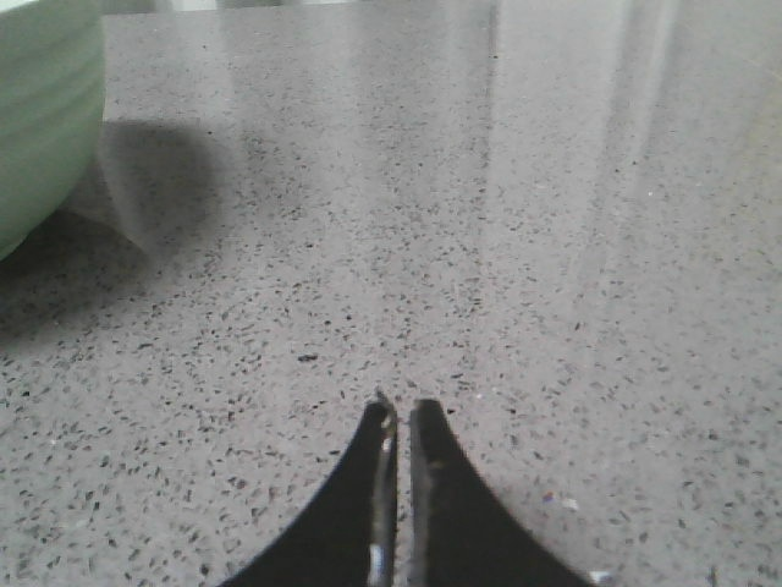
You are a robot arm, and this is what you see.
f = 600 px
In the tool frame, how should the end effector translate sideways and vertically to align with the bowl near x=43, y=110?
11.0 centimeters left; 5.4 centimeters up
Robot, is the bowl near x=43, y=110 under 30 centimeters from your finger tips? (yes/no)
yes
